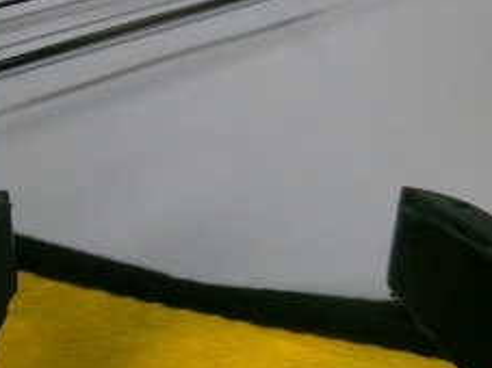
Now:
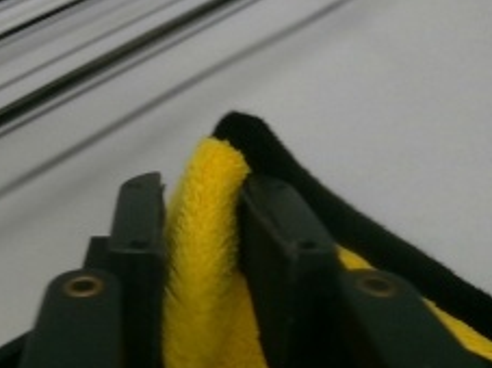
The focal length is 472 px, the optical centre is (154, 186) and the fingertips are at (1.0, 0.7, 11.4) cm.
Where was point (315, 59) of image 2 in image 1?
[261, 56]
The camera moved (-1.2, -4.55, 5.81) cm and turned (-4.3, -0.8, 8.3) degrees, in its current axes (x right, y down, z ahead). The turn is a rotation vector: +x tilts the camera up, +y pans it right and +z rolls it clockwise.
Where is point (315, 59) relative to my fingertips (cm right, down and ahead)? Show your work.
In image 1: (261, 56)
Lens distortion: small
Corrected for the turn = (261, 56) rotated by (4.3, 0.8, -8.3) degrees = (248, 2)
Shift in x = 248 - 315 = -67 px
Pixels from centre = 248 - 154 = 94 px
Depth = (focal length * move right - pixels from centre * move ahead) / shift = (472 * (-1.2) - 94 * 5.81) / (-67) = (-566.4 - 546.14) / (-67) = -1112.54 / (-67) = 16.6 cm
Right of the camera = (x - centre x) * depth / focal length = (315 - 154) * 16.6 / 472 = 5.7 cm
Down from the camera = (y - centre y) * depth / focal length = (59 - 186) * 16.6 / 472 = -4.5 cm
From the fingertips = (right, down, depth) - fingertips = (5.7, -4.5, 16.6) - (1.0, 0.7, 11.4) = (4.7, -5.2, 5.2) cm
Between the fingers? no
